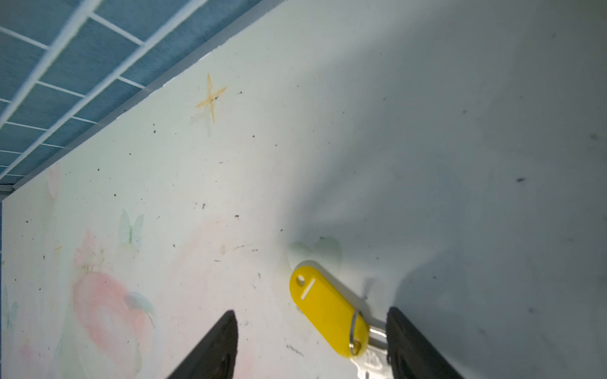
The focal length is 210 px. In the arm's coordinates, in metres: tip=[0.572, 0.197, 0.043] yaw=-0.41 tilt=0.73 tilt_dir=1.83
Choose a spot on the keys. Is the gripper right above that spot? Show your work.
Keys: pixel (328, 315)
Going straight down, the gripper lands at: (324, 304)
Offset right in the picture ≈ 0.001 m
Offset up in the picture ≈ -0.005 m
Picture right, in the arm's axes = (cos(yaw), sin(yaw)) = (cos(-0.41), sin(-0.41)) = (0.917, -0.399)
Picture up, in the arm's axes = (-sin(yaw), cos(yaw)) = (0.399, 0.917)
Move = offset right × picture right + offset up × picture up = 0.001 × (0.917, -0.399) + (-0.005) × (0.399, 0.917) = (-0.001, -0.005) m
Target = tip + move = (0.572, 0.197) + (-0.001, -0.005) = (0.571, 0.192) m
Length of the move = √((-0.001)² + (-0.005)²) = 0.005 m
Lined up (within 0.02 m)? 0.005 < 0.02, so yes
